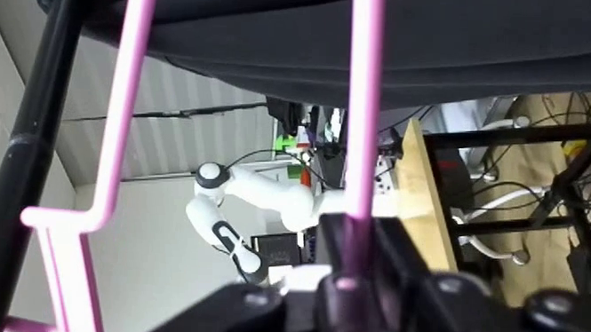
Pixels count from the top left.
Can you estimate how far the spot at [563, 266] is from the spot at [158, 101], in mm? Roughly 3129 mm in a straight line.
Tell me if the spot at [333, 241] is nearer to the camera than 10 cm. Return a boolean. false
